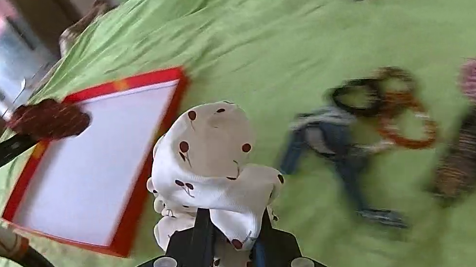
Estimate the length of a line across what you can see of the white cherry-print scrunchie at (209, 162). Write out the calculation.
Physical span ≈ 5.1 cm
Edges: (152, 163), (270, 204)
Span in pixels = √((270 − 152)² + (204 − 163)²) = 125 px
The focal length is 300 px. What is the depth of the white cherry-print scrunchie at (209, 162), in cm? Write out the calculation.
Distance = focal length × physical span / span in pixels = 300 × 5.1 / 125 = 12.2 cm
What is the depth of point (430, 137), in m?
0.22
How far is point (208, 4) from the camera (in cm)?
59.1
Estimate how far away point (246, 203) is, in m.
0.11
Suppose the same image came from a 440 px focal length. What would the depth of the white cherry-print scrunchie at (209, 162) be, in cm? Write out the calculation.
Distance = focal length × physical span / span in pixels = 440 × 5.1 / 125 = 18.0 cm
